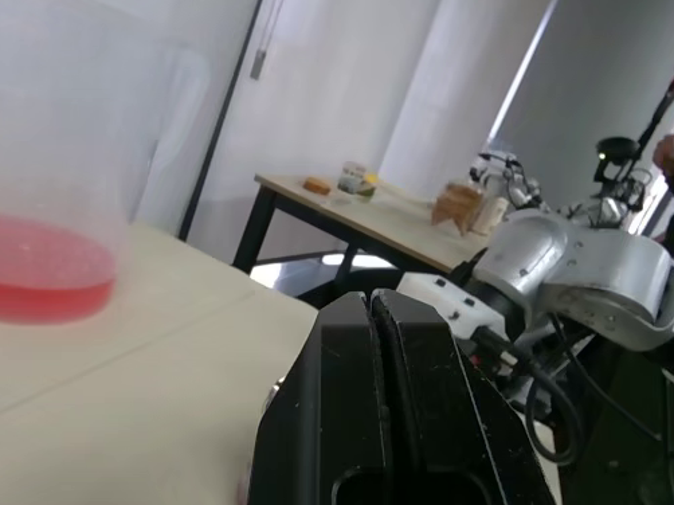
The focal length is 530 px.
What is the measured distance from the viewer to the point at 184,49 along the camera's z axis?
0.463 meters

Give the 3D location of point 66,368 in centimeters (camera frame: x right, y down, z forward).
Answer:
(-20.7, 8.9, 39.4)

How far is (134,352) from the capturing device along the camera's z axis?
0.446 meters

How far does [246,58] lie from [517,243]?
3.577ft

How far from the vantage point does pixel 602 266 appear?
1.040ft

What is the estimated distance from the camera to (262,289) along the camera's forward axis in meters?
0.703

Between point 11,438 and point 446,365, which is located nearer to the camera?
point 446,365

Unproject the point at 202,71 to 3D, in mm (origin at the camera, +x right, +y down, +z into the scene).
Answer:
(-130, -174, 510)

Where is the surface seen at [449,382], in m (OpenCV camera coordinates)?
(0.014, 0.016, 0.065)

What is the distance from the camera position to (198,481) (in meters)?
0.333

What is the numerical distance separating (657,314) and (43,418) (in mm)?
390

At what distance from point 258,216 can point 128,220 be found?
2.722 ft

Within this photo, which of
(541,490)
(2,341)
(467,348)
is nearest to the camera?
(541,490)

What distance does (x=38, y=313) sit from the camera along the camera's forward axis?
43.1 cm

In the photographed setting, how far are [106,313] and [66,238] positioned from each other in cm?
9.5

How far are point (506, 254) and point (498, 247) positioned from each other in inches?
0.41

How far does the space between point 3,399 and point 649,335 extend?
0.412 m

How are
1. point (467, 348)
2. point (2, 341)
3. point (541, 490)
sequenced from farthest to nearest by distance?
point (2, 341) > point (467, 348) > point (541, 490)

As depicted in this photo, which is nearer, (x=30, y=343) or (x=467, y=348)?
(x=467, y=348)

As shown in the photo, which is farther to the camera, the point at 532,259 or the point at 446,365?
the point at 532,259

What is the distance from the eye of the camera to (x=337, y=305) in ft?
0.270

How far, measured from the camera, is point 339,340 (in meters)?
0.071

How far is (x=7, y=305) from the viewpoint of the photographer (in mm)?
416
